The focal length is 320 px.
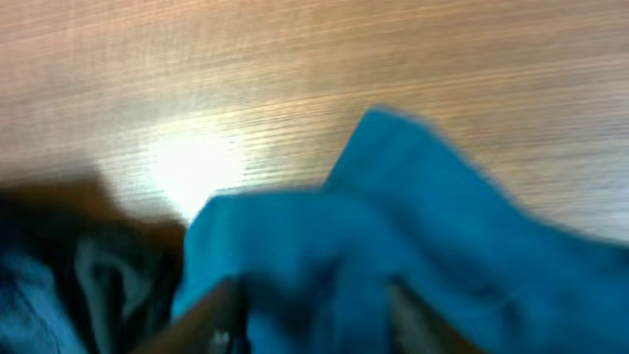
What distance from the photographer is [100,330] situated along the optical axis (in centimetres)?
13.1

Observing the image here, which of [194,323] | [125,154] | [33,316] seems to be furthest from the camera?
[125,154]

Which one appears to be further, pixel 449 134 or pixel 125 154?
pixel 125 154

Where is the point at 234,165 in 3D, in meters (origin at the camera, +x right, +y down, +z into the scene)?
(-0.042, -0.006, 0.166)

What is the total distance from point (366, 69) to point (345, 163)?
4.8 centimetres

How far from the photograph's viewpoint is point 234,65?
0.168 m

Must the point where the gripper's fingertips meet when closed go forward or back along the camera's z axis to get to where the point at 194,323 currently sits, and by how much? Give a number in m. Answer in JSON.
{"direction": "back", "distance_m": 0.030}

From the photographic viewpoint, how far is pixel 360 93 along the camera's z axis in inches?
6.19

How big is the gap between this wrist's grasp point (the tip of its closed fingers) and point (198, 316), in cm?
3.7

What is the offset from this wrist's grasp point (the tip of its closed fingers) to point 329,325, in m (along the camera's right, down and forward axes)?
(0.008, 0.036, 0.055)

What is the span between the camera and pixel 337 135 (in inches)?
6.24

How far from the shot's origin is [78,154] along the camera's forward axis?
0.593 ft

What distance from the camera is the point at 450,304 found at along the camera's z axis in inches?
5.59

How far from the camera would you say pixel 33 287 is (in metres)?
0.124

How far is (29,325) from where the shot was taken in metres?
0.124

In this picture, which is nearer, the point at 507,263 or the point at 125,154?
the point at 507,263

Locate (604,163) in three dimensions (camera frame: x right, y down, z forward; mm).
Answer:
(129, -6, 140)

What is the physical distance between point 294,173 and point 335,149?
2.4 centimetres

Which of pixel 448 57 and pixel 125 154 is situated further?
pixel 125 154

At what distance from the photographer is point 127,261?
136mm

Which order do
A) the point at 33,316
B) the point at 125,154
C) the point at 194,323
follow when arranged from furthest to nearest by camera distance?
1. the point at 125,154
2. the point at 33,316
3. the point at 194,323

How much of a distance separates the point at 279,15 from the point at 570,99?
5.69 inches

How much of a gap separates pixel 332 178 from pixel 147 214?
0.103 meters

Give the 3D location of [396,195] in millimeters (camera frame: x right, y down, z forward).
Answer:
(38, 8, 147)

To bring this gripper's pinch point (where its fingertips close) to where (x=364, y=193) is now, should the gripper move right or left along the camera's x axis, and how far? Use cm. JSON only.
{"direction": "right", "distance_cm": 2.4}

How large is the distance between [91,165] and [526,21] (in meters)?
0.236

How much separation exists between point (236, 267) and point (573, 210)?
157mm
